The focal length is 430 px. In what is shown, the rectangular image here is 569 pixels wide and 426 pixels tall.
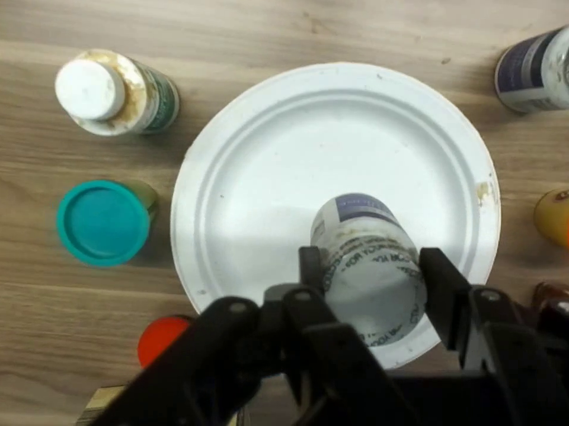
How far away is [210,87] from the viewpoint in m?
0.288

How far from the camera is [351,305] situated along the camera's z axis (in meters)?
0.158

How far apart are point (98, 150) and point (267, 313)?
0.220m

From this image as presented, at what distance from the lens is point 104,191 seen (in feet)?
0.823

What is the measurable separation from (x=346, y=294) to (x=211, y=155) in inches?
6.06

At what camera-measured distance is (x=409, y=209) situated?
0.304 meters

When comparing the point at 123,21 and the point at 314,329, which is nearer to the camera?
the point at 314,329

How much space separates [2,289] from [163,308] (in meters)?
0.114

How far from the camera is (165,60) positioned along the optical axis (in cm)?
28.5

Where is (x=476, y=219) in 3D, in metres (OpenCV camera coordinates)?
(0.129, 0.005, 0.289)

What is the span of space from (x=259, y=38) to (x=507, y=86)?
0.526ft

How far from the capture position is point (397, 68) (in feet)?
0.940

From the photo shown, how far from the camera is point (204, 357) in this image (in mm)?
98

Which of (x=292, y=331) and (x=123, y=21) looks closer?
(x=292, y=331)

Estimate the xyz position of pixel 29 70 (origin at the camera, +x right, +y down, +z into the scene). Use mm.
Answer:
(-165, -92, 286)

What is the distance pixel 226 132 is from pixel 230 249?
8.4 centimetres

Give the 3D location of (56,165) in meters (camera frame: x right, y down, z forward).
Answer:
(-0.154, -0.032, 0.298)

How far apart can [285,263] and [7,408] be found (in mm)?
240

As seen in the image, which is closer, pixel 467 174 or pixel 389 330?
pixel 389 330

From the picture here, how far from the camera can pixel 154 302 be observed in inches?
12.49

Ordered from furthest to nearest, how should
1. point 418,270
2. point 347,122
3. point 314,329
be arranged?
point 347,122
point 418,270
point 314,329

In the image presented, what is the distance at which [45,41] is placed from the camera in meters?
0.282

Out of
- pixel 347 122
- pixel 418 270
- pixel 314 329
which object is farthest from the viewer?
pixel 347 122
